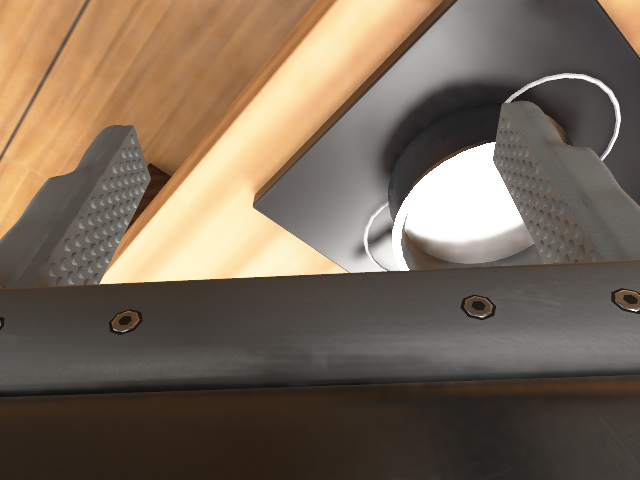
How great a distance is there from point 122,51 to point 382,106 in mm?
941

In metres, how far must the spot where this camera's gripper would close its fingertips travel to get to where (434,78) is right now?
0.204

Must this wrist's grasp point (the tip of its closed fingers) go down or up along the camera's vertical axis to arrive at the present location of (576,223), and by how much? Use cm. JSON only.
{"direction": "down", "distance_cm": 2.7}

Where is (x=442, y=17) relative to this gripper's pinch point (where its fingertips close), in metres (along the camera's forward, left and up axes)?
(0.150, -0.075, 0.105)

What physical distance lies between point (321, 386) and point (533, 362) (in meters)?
0.027

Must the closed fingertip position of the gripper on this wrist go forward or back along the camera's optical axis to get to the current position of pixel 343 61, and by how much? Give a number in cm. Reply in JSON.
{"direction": "forward", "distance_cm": 18.6}

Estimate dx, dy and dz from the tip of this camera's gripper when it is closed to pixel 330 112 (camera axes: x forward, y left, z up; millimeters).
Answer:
(209, -9, 62)

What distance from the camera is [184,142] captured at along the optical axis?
123.8cm

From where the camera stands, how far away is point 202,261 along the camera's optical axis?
46.3cm

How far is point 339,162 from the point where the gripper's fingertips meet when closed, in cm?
21.7

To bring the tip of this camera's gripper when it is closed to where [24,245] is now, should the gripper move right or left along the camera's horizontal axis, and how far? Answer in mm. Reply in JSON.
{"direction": "left", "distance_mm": 63}

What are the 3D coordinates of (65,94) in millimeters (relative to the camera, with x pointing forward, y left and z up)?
(1164, 579, 331)

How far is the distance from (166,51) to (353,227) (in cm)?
86.9

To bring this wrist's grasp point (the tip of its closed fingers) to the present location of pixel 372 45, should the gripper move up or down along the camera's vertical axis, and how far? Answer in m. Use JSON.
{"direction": "up", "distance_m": 0.099}

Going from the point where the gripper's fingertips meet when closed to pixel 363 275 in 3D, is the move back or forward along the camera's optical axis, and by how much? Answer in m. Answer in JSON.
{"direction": "back", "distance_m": 0.083}

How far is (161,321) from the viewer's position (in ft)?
0.242

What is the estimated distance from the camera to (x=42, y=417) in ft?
0.202

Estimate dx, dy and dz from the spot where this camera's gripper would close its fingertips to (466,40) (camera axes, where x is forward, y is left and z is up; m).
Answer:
(0.159, -0.092, 0.094)

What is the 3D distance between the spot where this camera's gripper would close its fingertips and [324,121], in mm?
221

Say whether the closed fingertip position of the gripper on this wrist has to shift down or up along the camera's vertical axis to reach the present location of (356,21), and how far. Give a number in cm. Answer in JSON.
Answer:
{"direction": "up", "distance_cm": 11.0}
